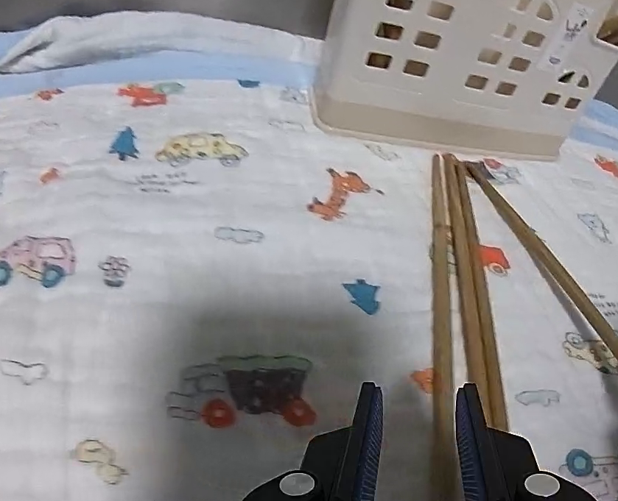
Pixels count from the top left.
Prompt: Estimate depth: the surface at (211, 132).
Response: 25.6 cm

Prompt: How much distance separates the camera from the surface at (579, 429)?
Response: 16.0 cm

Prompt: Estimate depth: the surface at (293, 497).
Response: 7.4 cm

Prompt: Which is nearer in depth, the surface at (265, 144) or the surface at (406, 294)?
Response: The surface at (406, 294)

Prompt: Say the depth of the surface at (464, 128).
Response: 27.6 cm

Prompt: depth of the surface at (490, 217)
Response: 24.6 cm

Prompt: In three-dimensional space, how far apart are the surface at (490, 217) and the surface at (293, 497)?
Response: 21.4 cm

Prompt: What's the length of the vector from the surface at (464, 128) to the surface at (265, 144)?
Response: 12.8 cm

